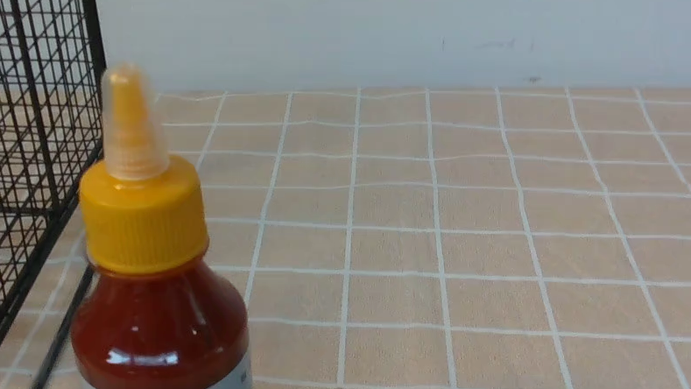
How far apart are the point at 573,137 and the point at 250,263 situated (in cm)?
24.6

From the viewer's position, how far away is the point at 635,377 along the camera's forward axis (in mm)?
354

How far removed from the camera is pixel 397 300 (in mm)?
396

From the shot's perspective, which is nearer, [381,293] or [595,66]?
[381,293]

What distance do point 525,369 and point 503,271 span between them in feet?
0.238

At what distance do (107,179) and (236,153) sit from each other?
323 mm

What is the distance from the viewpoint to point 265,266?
41.8cm

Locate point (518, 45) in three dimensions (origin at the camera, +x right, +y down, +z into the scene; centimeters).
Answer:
(12.4, -10.7, 59.3)

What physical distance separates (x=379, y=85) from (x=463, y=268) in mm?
229

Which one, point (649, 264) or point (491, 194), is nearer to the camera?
point (649, 264)

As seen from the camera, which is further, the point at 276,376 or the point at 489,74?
the point at 489,74

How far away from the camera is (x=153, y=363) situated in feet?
0.657

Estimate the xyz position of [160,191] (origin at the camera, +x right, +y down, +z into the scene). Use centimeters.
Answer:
(-4.7, -0.1, 19.8)

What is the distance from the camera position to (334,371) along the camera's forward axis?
353 millimetres

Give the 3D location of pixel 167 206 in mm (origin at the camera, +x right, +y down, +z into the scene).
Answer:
(-45, 3, 197)

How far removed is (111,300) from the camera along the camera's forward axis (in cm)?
20.5

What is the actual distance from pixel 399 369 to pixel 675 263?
0.168 metres

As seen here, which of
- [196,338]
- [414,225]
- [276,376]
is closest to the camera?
[196,338]

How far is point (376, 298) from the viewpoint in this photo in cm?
39.8

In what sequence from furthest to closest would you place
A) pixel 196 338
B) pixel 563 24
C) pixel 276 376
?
pixel 563 24 > pixel 276 376 > pixel 196 338

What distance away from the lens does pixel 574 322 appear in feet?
1.260

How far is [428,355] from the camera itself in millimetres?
363

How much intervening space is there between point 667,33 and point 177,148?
0.355 m
